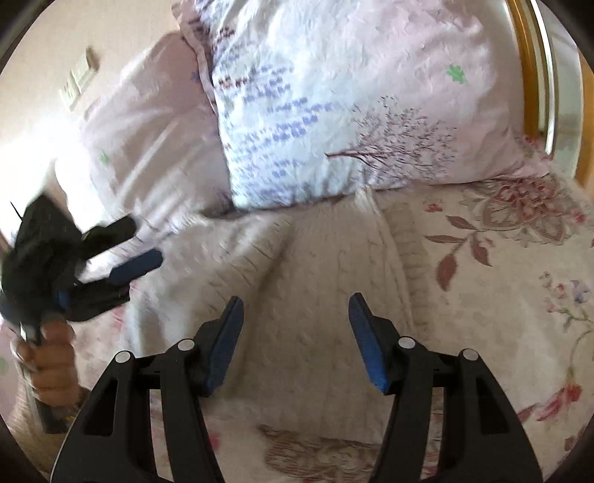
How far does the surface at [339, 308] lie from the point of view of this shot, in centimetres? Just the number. 17.7
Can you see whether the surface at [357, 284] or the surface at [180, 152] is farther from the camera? surface at [180, 152]
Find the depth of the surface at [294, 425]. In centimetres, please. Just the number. 12.2
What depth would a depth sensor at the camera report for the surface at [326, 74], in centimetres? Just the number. 19.0
